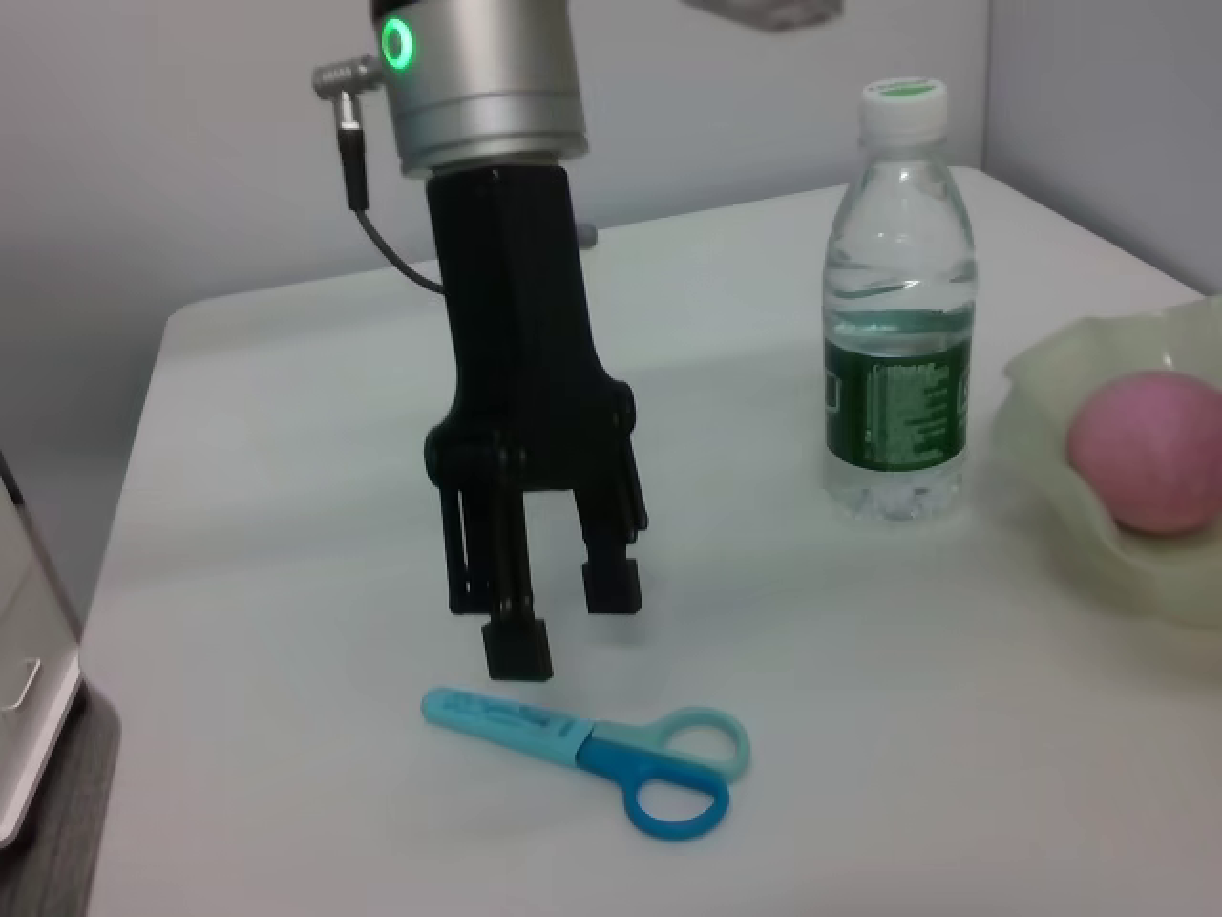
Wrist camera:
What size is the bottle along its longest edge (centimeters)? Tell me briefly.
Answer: Around 18.0 cm long.
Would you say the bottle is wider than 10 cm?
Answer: no
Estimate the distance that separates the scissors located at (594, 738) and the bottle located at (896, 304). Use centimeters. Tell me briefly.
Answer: Close to 20.3 cm.
